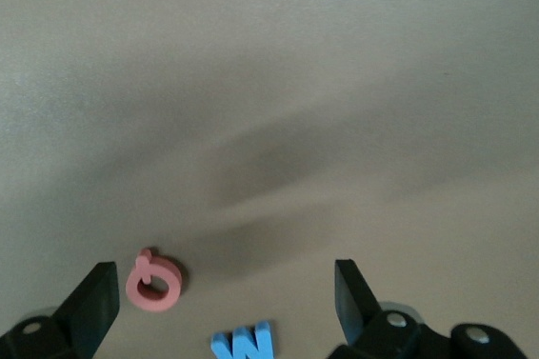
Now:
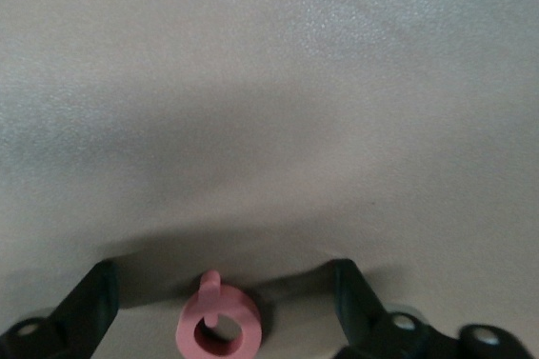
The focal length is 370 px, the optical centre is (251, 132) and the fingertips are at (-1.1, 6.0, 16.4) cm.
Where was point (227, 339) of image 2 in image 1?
[161, 291]
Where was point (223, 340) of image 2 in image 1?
[159, 291]
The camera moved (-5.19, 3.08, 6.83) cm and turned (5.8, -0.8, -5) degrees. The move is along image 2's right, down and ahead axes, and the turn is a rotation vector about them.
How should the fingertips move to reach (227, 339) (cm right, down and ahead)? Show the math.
In image 1: (161, 291)
Lens distortion: small
Corrected for the turn = (161, 291) rotated by (-5.8, 0.8, 5) degrees = (146, 328)
Parallax in x = 146 - 227 = -81 px
Pixels from centre = 146 - 251 = -105 px
Depth = (focal length * move right - pixels from centre * move ahead) / parallax = (370 * (-5.19) - (-105) * 6.83) / (-81) = (-1920.3 - (-717.15)) / (-81) = -1203.15 / (-81) = 14.9 cm
Right of the camera = (x - centre x) * depth / focal length = (227 - 251) * 14.9 / 370 = -1.0 cm
Down from the camera = (y - centre y) * depth / focal length = (339 - 132) * 14.9 / 370 = 8.3 cm
From the fingertips = (right, down, depth) - fingertips = (-1.0, 8.3, 14.9) - (-1.1, 6.0, 16.4) = (0.1, 2.3, -1.5) cm
Would the fingertips close on that exact spot? no
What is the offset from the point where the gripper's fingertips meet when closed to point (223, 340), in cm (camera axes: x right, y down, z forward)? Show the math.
In image 1: (159, 291)
Lens distortion: small
Corrected for the turn = (159, 291) rotated by (-5.8, 0.8, 5) degrees = (144, 328)
Parallax in x = 144 - 223 = -79 px
Pixels from centre = 144 - 251 = -107 px
Depth = (focal length * move right - pixels from centre * move ahead) / parallax = (370 * (-5.19) - (-107) * 6.83) / (-79) = (-1920.3 - (-730.81)) / (-79) = -1189.49 / (-79) = 15.1 cm
Right of the camera = (x - centre x) * depth / focal length = (223 - 251) * 15.1 / 370 = -1.1 cm
Down from the camera = (y - centre y) * depth / focal length = (340 - 132) * 15.1 / 370 = 8.5 cm
From the fingertips = (right, down, depth) - fingertips = (-1.1, 8.5, 15.1) - (-1.1, 6.0, 16.4) = (0.0, 2.5, -1.3) cm
Would the fingertips close on that exact spot? no
